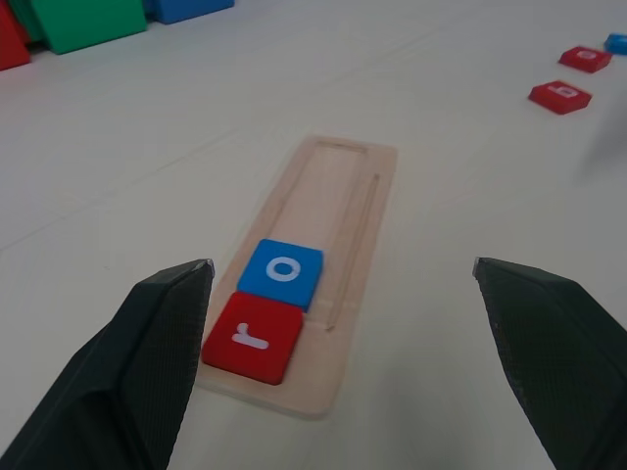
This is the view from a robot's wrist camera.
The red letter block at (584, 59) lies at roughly 320 mm from the camera.
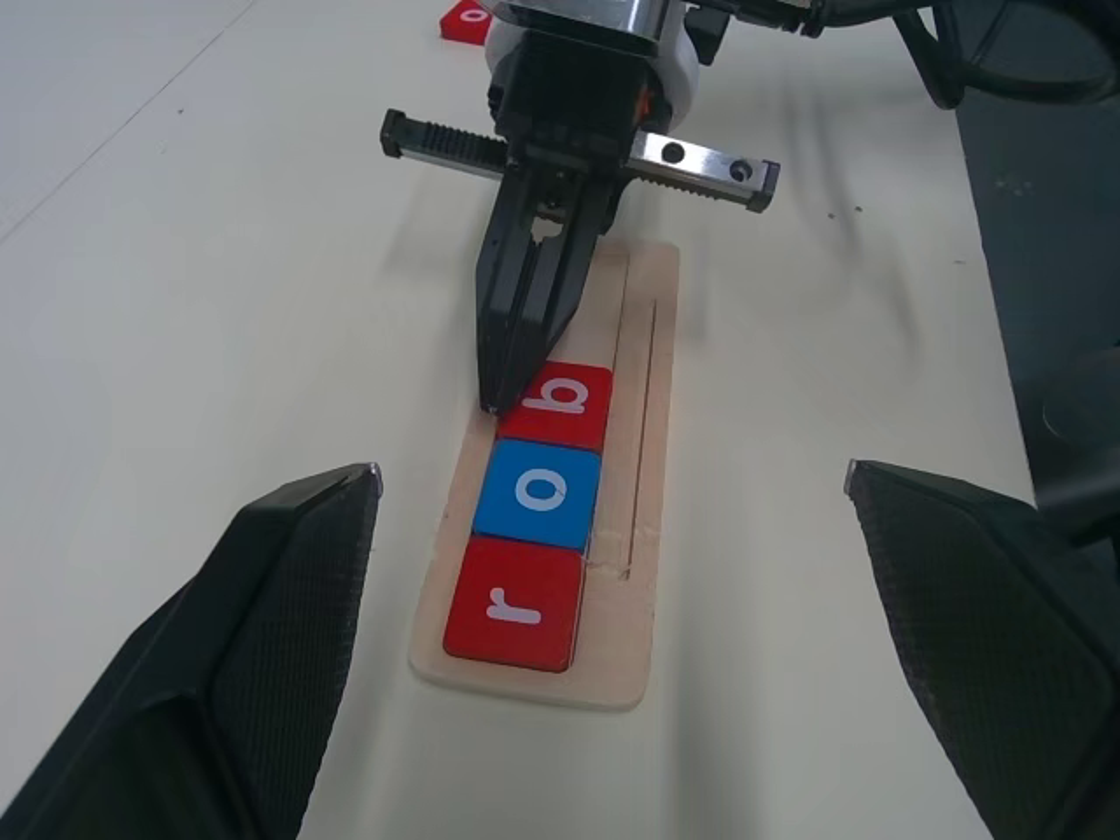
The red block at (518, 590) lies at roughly 185 mm from the camera.
